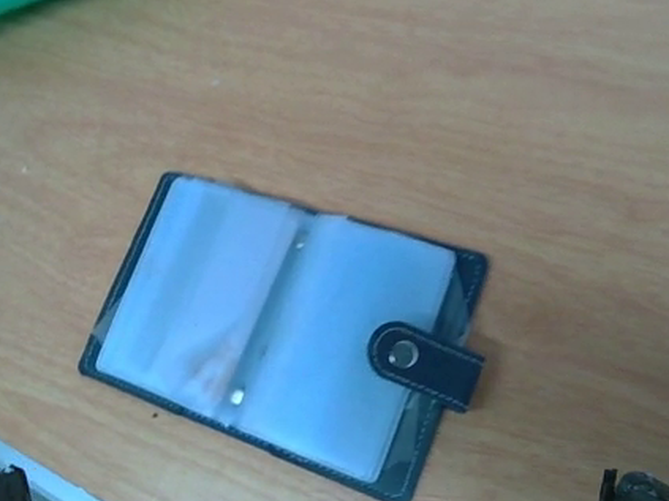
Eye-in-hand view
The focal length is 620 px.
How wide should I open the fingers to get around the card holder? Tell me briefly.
Maybe 10.0 centimeters.
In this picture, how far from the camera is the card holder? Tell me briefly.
That's 25.4 centimeters.
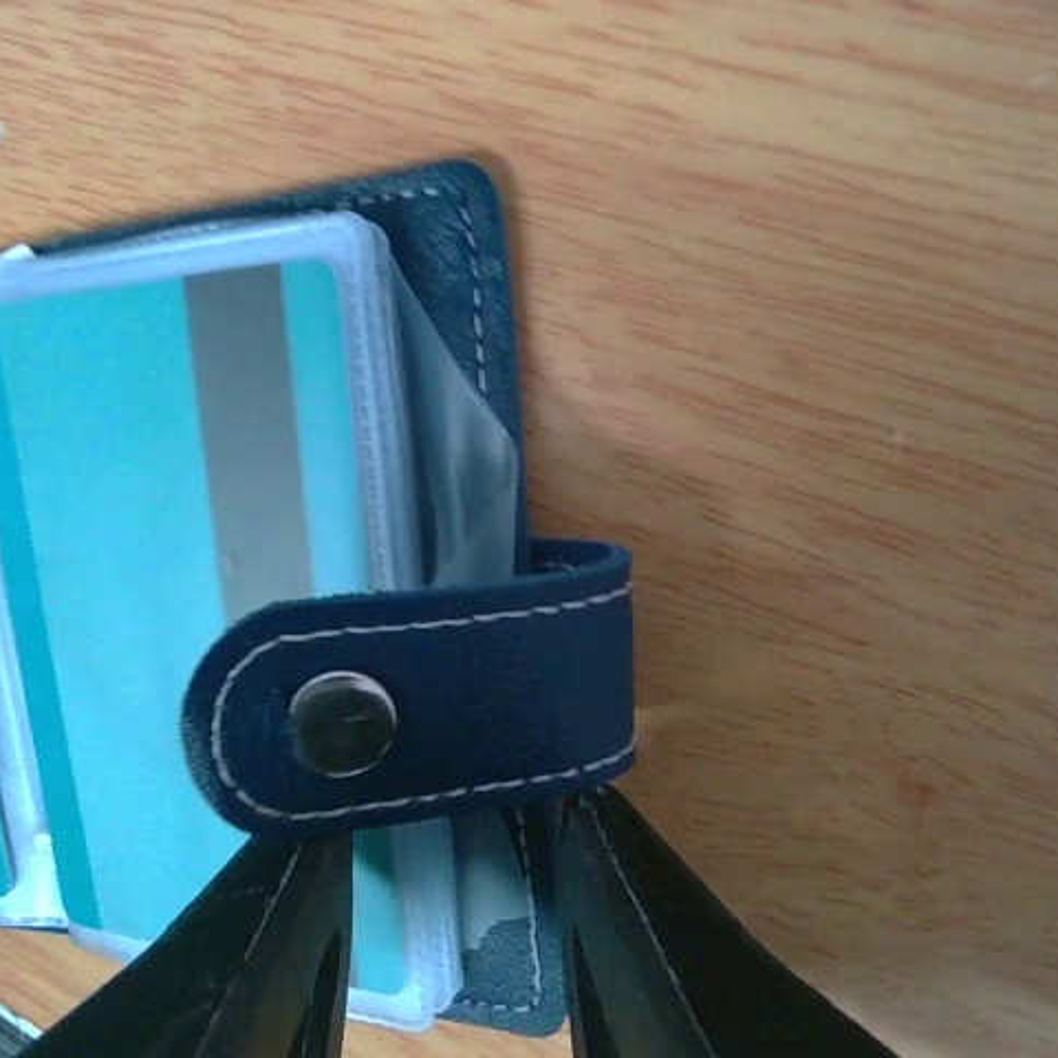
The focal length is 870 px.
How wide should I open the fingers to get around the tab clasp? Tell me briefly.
Maybe 2.0 centimeters.
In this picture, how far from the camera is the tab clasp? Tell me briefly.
That's 7.5 centimeters.
